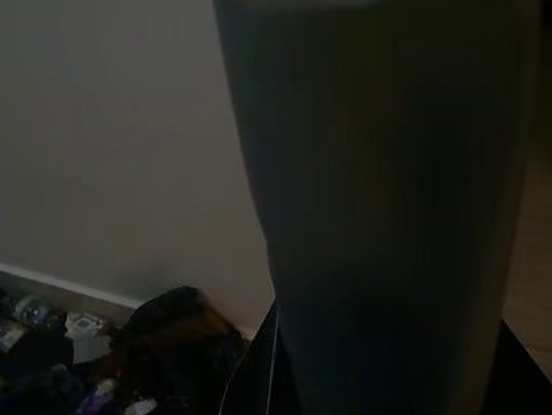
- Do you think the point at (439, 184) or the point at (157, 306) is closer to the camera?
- The point at (439, 184).
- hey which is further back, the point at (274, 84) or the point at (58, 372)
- The point at (58, 372).
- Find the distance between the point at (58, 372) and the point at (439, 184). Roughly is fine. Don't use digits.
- Six hundred ninety-three millimetres.
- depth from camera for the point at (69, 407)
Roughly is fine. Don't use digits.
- Six hundred thirty-two millimetres.
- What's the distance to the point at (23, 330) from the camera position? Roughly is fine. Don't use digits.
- Seven hundred fifty millimetres.
